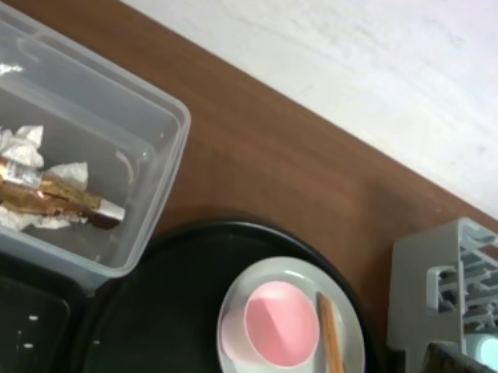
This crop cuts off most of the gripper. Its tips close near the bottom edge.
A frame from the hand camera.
Operator: I'm aiming for the tissue at (8,142): left or right from here?
Robot: Left.
Operator: tcp to the tissue at (8,142) along the approach axis, how far
Robot: 30.2 centimeters.
